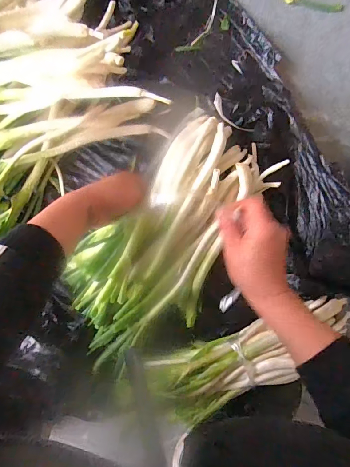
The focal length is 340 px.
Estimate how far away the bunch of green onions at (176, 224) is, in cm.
51.7
